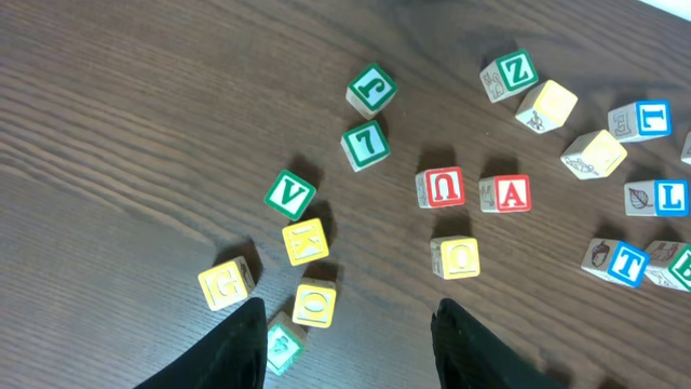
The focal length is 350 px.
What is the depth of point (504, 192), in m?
0.283
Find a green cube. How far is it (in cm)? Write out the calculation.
Position in the image: (292, 192)
Opposite edges: (273, 185), (306, 205)
Apparent span = √((306 - 273)² + (205 - 185)²) = 39 px
Real span ≈ 3.0 cm
Depth = focal length · real span / apparent span = 350 · 3.0 / 39 = 26.9 cm
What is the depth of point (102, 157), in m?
0.292
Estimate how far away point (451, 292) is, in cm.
30.6
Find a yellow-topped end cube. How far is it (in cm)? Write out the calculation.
Position in the image: (455, 249)
Opposite edges: (453, 237), (457, 278)
Apparent span = √((457 - 453)² + (278 - 237)²) = 41 px
Real span ≈ 3.2 cm
Depth = focal length · real span / apparent span = 350 · 3.2 / 41 = 27.3 cm
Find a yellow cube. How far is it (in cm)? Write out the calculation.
Position in the image: (303, 233)
Opposite edges: (286, 247), (324, 236)
Apparent span = √((324 - 286)² + (247 - 236)²) = 40 px
Real span ≈ 3.0 cm
Depth = focal length · real span / apparent span = 350 · 3.0 / 40 = 26.2 cm
